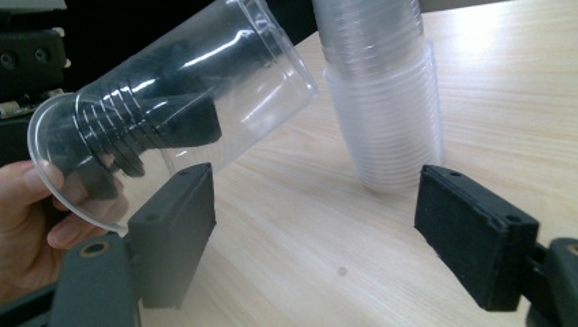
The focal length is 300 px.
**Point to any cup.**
(177,102)

